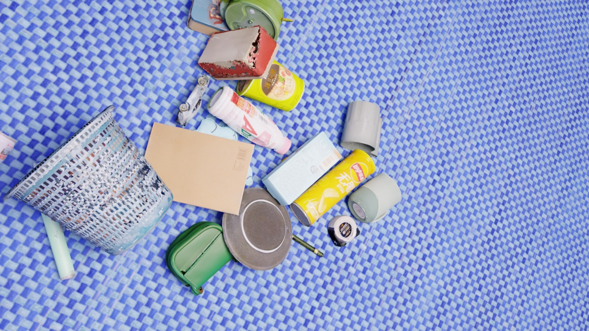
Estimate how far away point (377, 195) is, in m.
0.969
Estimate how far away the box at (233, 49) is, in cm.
85.7
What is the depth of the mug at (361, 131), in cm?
102.2
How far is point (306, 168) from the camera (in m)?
0.901
